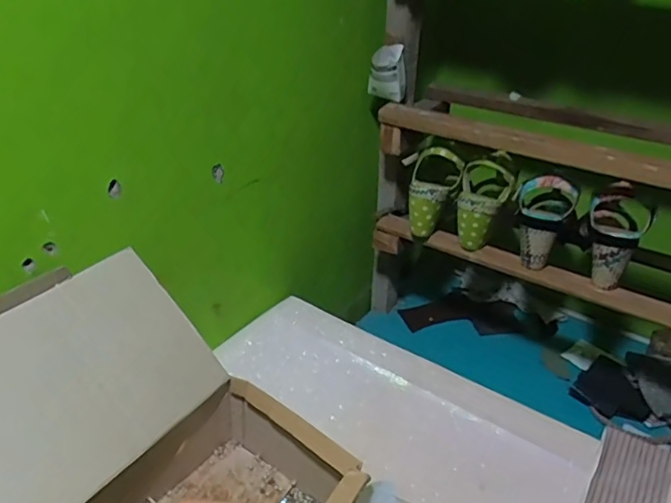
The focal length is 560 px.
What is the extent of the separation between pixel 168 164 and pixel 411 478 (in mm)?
480

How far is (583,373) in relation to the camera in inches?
38.93

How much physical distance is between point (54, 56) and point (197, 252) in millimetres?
304

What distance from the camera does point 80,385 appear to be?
1.844 ft

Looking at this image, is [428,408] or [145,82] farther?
[428,408]

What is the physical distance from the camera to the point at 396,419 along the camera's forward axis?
0.73 meters

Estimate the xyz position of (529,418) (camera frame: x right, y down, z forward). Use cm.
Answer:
(25.7, 22.1, 73.9)

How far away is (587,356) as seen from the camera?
1.07m

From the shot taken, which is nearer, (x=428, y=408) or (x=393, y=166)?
(x=428, y=408)

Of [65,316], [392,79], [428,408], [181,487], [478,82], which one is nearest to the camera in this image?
[65,316]

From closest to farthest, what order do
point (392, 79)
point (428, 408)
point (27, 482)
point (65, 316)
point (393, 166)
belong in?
1. point (27, 482)
2. point (65, 316)
3. point (428, 408)
4. point (392, 79)
5. point (393, 166)

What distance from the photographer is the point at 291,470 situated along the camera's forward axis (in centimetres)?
64.6

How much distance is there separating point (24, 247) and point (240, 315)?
1.168 feet

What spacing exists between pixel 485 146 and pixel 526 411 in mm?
384

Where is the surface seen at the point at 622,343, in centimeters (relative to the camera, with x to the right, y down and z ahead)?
(57.2, 18.3, 111.4)

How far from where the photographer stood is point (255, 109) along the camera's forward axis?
30.63 inches

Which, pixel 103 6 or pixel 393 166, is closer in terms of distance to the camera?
pixel 103 6

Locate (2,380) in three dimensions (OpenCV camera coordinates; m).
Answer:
(-0.312, 0.121, 0.525)

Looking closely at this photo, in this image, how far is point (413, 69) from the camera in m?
0.94

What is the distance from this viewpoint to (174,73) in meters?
0.65

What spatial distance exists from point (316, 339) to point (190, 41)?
45.2 cm

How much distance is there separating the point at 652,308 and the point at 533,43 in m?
0.46

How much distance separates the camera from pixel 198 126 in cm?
69.8
